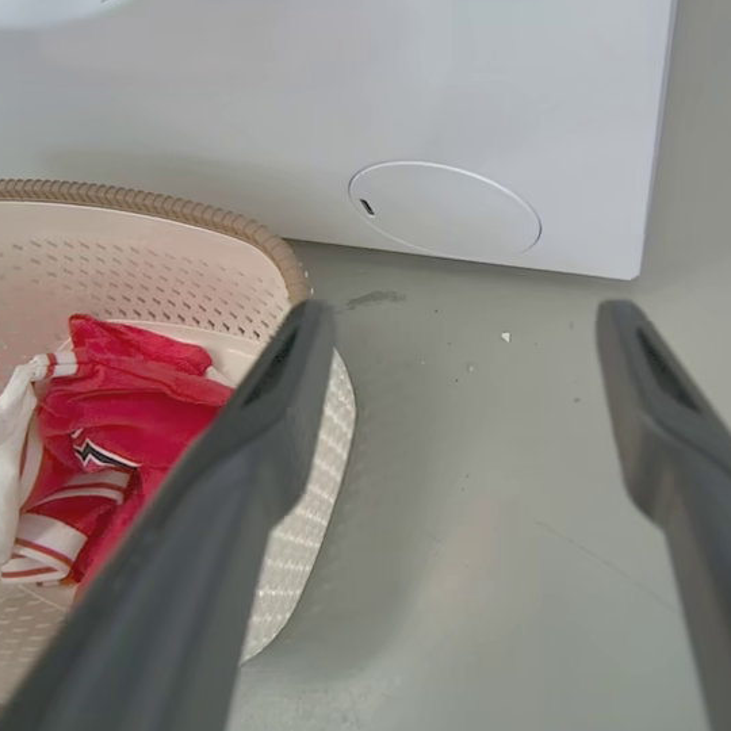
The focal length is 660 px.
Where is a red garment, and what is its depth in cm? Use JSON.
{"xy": [129, 405], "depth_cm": 36.1}
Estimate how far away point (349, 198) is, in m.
0.397
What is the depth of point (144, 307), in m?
0.474
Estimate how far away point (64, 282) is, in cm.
46.1
